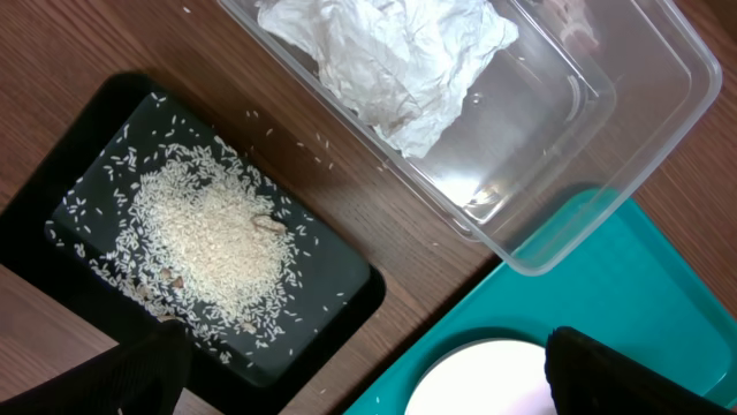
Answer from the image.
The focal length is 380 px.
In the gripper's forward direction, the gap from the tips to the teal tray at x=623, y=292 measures 23 cm.
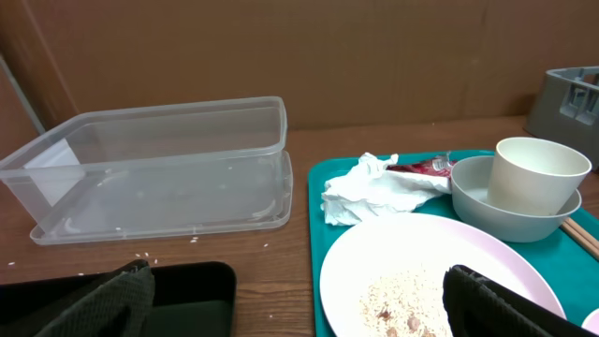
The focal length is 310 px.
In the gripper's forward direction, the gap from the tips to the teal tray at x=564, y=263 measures 15 cm.
